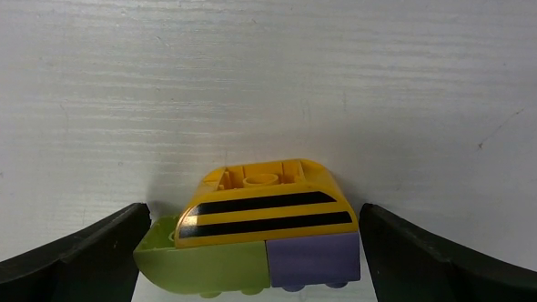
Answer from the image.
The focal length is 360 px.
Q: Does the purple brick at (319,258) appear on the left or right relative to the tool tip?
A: right
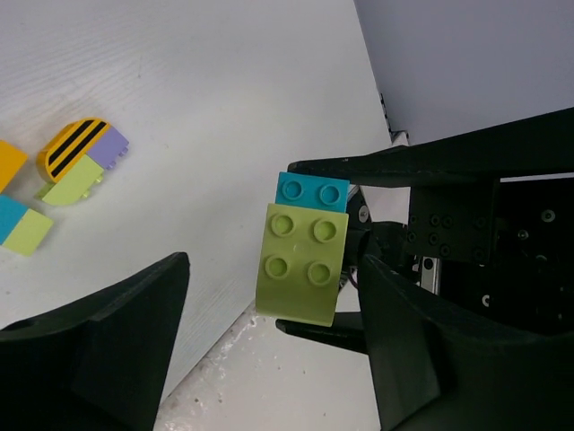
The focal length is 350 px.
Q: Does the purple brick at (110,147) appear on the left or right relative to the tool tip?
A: left
